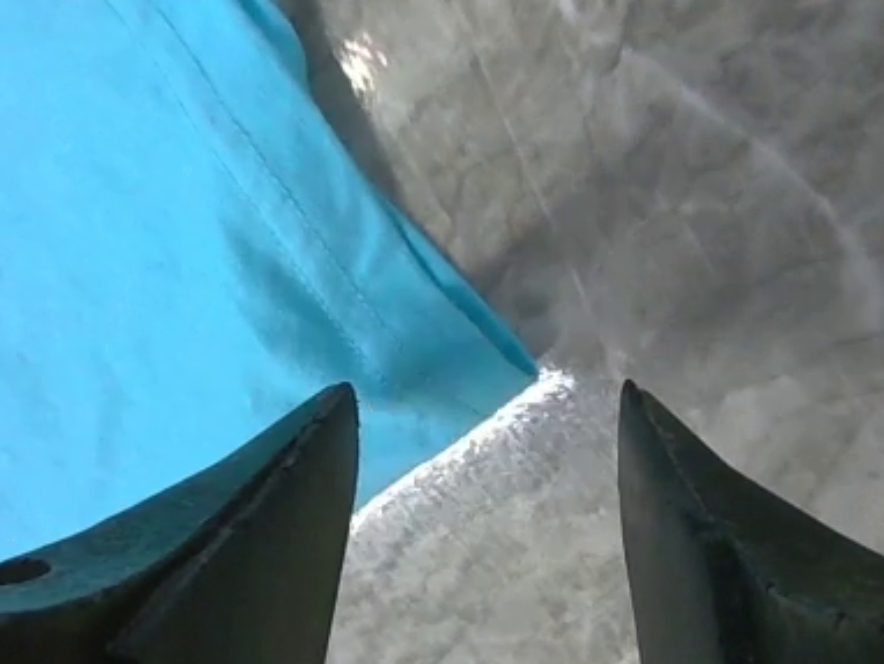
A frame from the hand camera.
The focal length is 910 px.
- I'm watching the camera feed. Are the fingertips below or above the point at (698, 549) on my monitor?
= above
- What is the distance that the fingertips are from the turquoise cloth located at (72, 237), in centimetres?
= 8.8
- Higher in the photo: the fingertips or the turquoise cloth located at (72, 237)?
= the turquoise cloth located at (72, 237)
